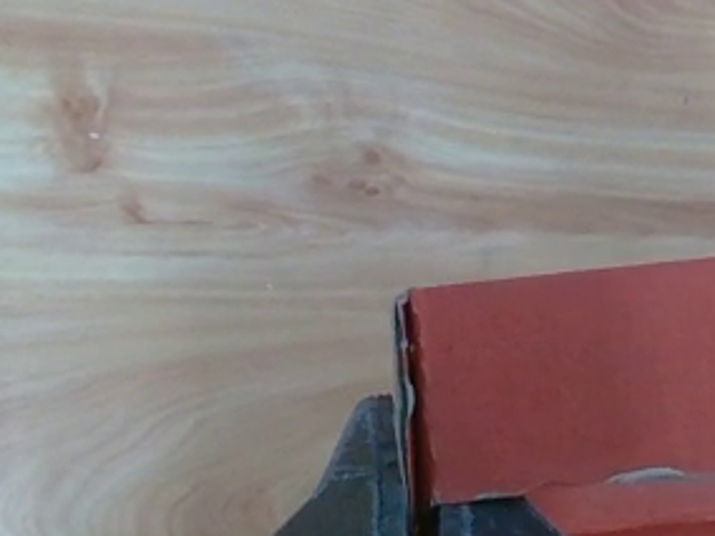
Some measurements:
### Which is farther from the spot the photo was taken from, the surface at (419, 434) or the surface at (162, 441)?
the surface at (162, 441)

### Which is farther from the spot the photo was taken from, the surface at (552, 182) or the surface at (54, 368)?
the surface at (552, 182)

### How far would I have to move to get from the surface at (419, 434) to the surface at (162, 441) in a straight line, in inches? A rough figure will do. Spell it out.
nine inches

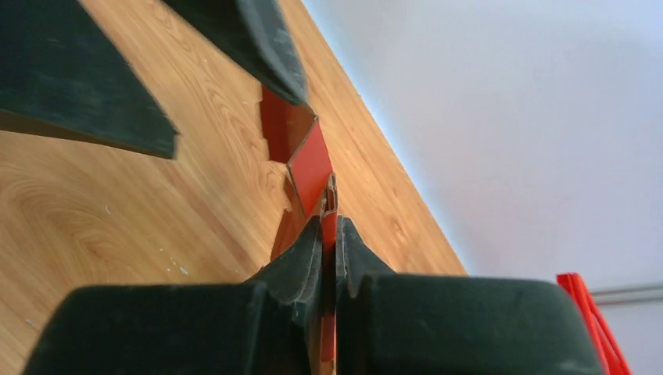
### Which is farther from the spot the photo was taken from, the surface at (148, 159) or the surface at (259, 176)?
the surface at (259, 176)

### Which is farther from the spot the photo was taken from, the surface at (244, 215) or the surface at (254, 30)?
the surface at (244, 215)

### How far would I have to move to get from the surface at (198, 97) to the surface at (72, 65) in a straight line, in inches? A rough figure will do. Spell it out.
eleven inches

